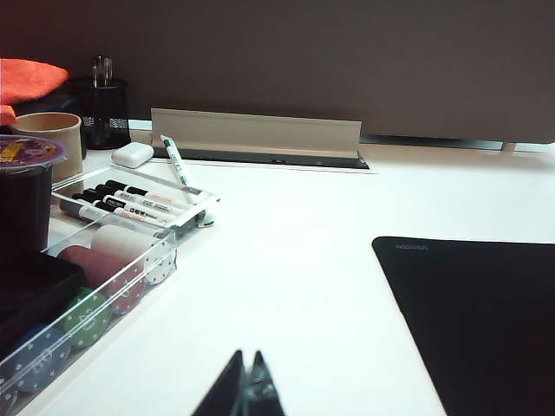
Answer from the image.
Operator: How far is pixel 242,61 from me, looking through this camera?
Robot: 674 millimeters
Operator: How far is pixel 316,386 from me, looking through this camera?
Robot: 272 millimeters
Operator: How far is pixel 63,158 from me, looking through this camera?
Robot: 312 millimeters
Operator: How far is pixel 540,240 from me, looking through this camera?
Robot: 477 millimeters
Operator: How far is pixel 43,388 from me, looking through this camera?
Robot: 254 millimeters
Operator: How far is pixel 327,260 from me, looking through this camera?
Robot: 407 millimeters
